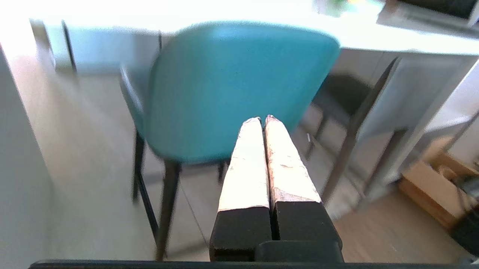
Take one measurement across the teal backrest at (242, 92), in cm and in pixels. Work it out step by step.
True size ≈ 33.5 cm
Opposite edges: (148, 92), (316, 92)
Size in pixels = 316 − 148 = 168 px
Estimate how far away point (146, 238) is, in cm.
94.5
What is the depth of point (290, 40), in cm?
38.7
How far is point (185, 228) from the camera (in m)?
1.01
